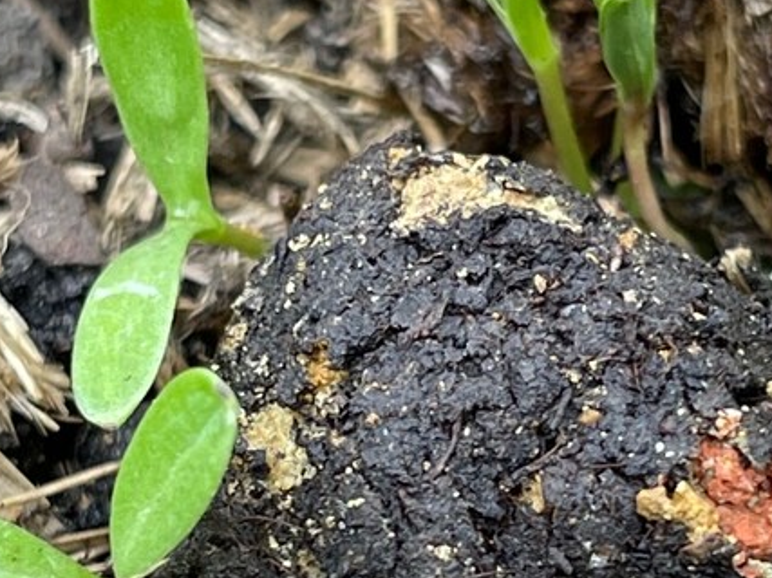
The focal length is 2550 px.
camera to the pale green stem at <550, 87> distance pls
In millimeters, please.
I'd estimate 169 mm.
